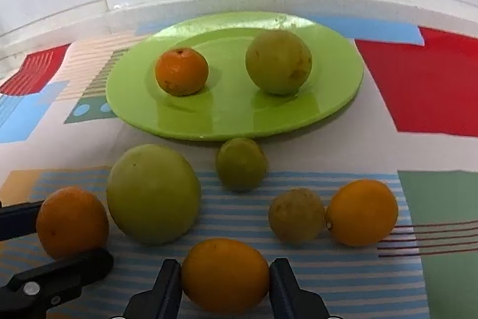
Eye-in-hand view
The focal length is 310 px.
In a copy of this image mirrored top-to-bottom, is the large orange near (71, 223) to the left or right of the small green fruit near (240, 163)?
Left.
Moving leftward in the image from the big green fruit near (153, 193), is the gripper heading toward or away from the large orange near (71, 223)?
Toward.
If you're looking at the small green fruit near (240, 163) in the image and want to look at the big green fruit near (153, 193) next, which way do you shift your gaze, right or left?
Left.
